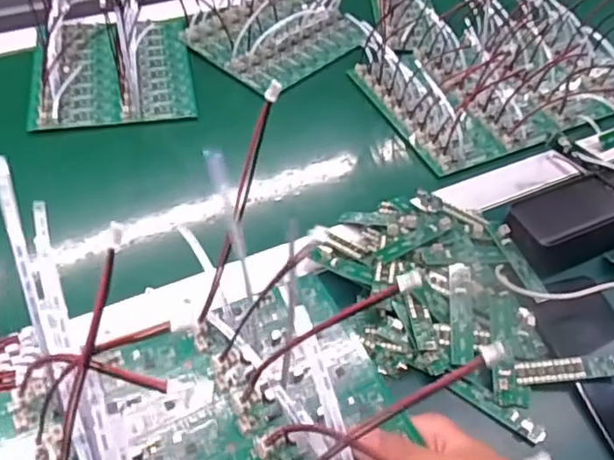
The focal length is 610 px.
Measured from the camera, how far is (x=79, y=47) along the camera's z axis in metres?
0.713

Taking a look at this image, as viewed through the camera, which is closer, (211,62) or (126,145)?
(126,145)

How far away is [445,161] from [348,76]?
0.556ft

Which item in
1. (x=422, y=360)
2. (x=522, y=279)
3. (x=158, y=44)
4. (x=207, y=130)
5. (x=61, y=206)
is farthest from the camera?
(x=158, y=44)

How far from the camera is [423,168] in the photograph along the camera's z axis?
2.054ft

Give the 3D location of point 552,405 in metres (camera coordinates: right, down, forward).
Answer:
(0.188, 0.134, 0.467)

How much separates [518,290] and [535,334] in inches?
1.59

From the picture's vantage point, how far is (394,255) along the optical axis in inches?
19.98

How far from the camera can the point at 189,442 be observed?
0.276 metres

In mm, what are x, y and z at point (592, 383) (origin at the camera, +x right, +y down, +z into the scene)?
(217, 117, 465)

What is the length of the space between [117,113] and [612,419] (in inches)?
21.18

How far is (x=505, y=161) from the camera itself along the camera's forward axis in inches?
24.65

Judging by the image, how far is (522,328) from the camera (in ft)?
1.597

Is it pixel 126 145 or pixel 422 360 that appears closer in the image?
pixel 422 360

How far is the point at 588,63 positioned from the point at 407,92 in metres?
0.219

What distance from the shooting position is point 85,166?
24.39 inches

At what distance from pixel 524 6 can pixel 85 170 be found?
51.7 centimetres

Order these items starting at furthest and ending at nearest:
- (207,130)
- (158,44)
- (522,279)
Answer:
1. (158,44)
2. (207,130)
3. (522,279)

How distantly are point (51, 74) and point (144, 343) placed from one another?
1.456 ft

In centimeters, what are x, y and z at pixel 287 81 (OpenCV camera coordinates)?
(-2.2, -16.9, 70.1)

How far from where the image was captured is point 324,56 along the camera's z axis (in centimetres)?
73.3

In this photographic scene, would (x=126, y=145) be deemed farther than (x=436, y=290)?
Yes

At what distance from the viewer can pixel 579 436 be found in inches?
17.86
